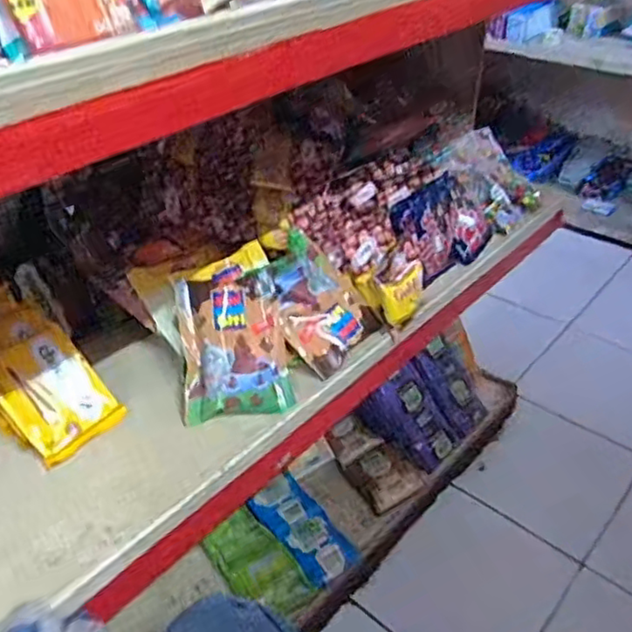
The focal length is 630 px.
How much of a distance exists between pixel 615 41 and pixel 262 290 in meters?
1.494

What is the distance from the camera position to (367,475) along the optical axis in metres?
1.078

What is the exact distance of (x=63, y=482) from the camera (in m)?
0.612

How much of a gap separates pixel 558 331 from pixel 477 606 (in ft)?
2.447

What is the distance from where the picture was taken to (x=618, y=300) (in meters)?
1.679

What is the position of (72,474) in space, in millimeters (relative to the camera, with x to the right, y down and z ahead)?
(-239, 156, 618)

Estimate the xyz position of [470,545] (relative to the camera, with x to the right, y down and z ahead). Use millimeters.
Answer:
(261, 388, 1063)

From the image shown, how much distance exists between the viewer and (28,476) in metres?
0.617

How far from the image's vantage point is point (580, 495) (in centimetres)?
122.6

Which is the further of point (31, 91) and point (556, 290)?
point (556, 290)

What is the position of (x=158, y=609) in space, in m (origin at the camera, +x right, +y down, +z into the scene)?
(-0.233, 0.434, 0.927)

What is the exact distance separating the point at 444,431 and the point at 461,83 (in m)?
0.598

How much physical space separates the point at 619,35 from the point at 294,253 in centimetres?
146.8

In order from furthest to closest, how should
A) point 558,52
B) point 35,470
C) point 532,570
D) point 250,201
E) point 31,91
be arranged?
1. point 558,52
2. point 532,570
3. point 250,201
4. point 35,470
5. point 31,91

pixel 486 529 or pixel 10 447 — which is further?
pixel 486 529

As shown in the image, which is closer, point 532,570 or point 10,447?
point 10,447

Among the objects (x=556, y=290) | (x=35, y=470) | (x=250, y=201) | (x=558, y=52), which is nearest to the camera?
(x=35, y=470)

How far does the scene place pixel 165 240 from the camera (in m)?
0.765

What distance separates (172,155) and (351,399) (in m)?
0.386

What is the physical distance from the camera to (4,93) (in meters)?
0.324

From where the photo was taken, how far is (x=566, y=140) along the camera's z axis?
1994 mm

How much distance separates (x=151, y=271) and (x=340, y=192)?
0.262m

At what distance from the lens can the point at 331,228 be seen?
755 mm
